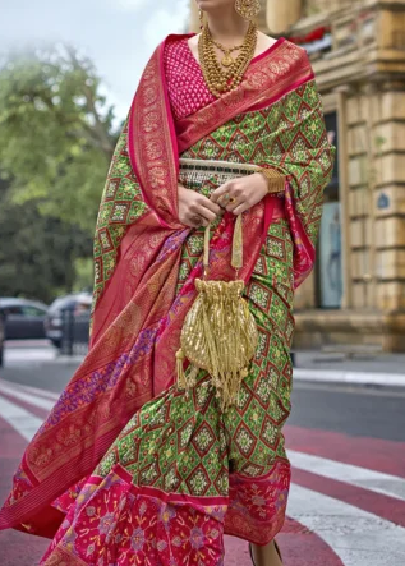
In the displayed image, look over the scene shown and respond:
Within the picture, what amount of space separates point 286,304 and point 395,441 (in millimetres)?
5466

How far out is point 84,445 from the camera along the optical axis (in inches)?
132

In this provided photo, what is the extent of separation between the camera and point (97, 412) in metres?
3.36

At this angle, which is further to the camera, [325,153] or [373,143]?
[373,143]

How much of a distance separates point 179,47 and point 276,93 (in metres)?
0.34

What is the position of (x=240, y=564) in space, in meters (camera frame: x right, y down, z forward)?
(0.14, 1.03, 4.51)

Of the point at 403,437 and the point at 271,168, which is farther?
the point at 403,437

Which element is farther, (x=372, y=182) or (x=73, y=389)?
(x=372, y=182)

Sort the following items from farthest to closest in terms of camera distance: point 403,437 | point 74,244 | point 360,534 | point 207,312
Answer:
1. point 74,244
2. point 403,437
3. point 360,534
4. point 207,312

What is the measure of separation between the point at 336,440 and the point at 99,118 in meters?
23.8

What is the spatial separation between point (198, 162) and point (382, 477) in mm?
3734

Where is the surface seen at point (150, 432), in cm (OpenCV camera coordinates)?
(-14, 39, 321)

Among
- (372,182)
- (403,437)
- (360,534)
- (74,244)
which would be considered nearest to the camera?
(360,534)

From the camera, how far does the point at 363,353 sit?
68.5ft

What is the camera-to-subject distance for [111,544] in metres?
3.10

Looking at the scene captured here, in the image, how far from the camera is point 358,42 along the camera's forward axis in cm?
2235

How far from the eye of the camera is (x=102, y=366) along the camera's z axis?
3.39 meters

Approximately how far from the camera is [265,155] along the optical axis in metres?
3.53

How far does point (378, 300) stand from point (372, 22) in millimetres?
4917

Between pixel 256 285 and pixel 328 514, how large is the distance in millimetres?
2409

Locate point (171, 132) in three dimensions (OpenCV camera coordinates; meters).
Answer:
(-0.09, -0.43, 3.50)

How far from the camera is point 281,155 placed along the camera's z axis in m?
3.57

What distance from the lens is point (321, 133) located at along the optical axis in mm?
3662
